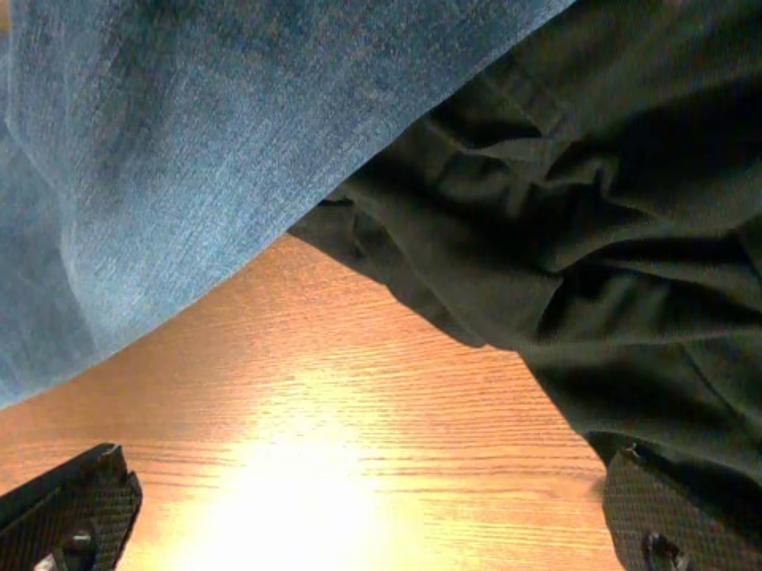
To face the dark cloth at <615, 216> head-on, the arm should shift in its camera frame up.
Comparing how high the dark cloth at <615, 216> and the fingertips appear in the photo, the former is higher.
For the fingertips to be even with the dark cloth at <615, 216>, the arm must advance 78 mm.
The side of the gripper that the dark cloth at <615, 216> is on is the right.
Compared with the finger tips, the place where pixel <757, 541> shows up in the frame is lower.
